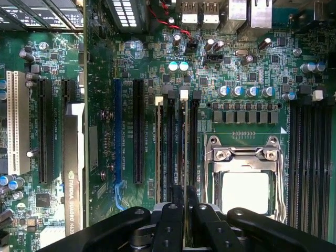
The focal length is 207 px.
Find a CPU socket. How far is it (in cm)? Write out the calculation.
Location: (246, 179)
Endpoints: (204, 178), (283, 178)
Span in pixels = 283 - 204 = 79 px
Actual span ≈ 7.3 cm
Distance = focal length · actual span / span in pixels = 207 · 7.3 / 79 = 19.1 cm
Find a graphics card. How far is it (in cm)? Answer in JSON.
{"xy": [71, 173], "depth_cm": 11.7}
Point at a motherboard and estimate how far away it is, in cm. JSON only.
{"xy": [132, 58], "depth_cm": 18.4}
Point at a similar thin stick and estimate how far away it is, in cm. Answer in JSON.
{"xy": [158, 152], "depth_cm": 18.2}
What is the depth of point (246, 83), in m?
0.188
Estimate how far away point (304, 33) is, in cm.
18.8
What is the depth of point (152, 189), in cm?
18.8
